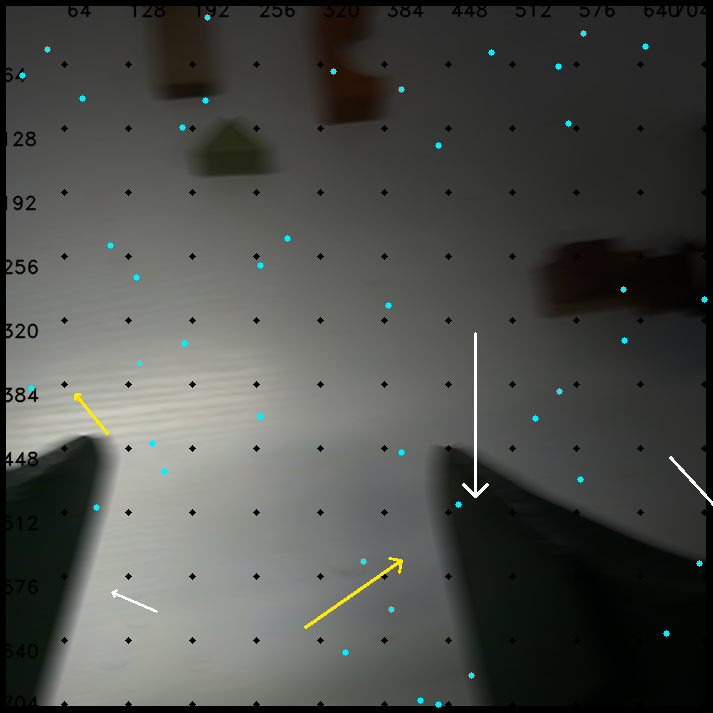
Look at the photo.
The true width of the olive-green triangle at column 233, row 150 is 3.5 cm.
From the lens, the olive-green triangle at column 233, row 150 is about 31.8 cm away.
